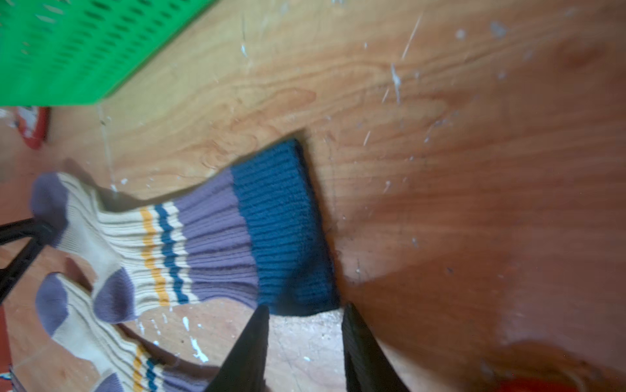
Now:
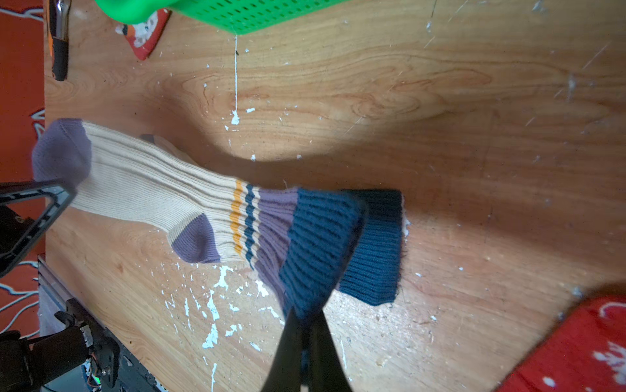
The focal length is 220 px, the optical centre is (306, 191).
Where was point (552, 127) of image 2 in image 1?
[392, 140]
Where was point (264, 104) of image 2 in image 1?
[133, 172]
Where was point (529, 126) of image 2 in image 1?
[368, 145]
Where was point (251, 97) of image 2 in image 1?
[121, 166]
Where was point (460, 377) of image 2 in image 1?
out of view
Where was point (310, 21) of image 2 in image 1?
[149, 72]
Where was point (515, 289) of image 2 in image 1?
[412, 371]
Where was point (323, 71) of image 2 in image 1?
[170, 124]
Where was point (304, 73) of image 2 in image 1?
[155, 130]
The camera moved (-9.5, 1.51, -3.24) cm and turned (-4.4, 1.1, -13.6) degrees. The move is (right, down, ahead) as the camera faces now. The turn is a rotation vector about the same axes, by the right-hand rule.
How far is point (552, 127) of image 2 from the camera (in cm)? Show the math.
In image 1: (392, 140)
Lens distortion: small
Corrected for the turn = (392, 140) rotated by (4.4, -1.1, 13.6) degrees = (400, 144)
Disparity in x = 400 − 552 = -152 px
Pixels from centre = 400 − 306 = 94 px
Depth = (focal length × move right − pixels from centre × move ahead) ÷ disparity = (220 × (-9.5) − 94 × (-3.24)) ÷ (-152) = (-2090 − (-304.56)) ÷ (-152) = -1785.44 ÷ (-152) = 11.7 cm
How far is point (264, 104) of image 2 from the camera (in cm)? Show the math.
In image 1: (133, 172)
Lens distortion: small
Corrected for the turn = (133, 172) rotated by (4.4, -1.1, 13.6) degrees = (135, 112)
Disparity in x = 135 − 264 = -129 px
Pixels from centre = 135 − 306 = -171 px
Depth = (focal length × move right − pixels from centre × move ahead) ÷ disparity = (220 × (-9.5) − (-171) × (-3.24)) ÷ (-129) = (-2090 − 554.04) ÷ (-129) = -2644.04 ÷ (-129) = 20.5 cm
